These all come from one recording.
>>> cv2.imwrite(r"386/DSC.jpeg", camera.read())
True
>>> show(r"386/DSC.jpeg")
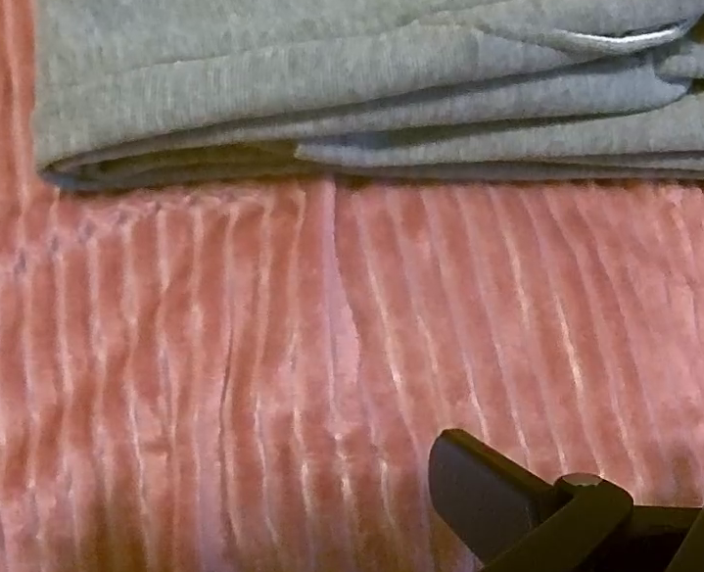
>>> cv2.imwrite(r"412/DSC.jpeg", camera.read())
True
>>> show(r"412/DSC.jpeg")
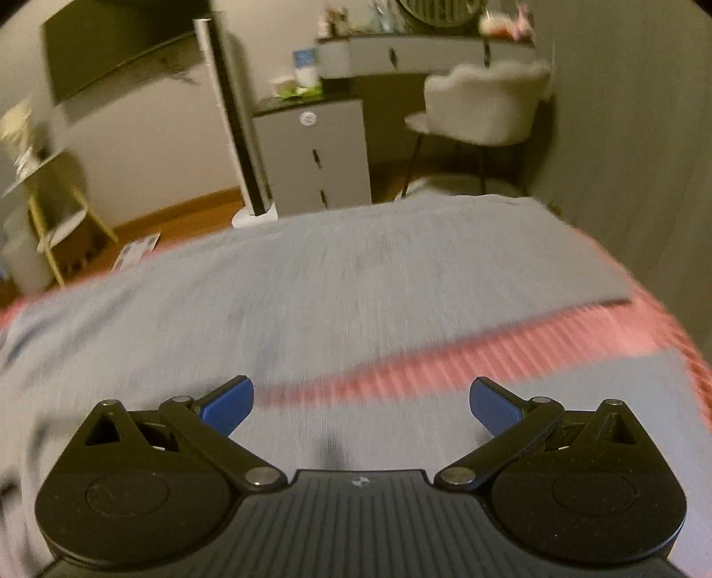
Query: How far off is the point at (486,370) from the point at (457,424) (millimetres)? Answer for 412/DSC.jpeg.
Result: 56 mm
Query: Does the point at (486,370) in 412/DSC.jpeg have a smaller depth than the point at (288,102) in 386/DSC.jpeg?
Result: no
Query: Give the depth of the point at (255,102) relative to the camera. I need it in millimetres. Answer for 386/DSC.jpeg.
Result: 218 mm
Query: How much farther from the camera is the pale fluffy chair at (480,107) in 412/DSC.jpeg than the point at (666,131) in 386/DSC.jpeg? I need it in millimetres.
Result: 663 mm
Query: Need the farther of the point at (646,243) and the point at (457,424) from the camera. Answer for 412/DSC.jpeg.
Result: the point at (646,243)
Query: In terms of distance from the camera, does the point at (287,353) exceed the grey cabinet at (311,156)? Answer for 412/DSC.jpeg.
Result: no
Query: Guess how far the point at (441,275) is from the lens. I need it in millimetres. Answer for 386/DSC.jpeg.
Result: 261 mm
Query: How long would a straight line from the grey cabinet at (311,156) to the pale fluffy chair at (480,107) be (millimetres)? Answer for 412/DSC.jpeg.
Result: 664 mm
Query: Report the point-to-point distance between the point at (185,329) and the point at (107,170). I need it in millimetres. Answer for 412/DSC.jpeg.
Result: 1782 mm
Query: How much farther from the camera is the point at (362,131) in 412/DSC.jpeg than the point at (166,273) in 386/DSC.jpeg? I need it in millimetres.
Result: 916 mm
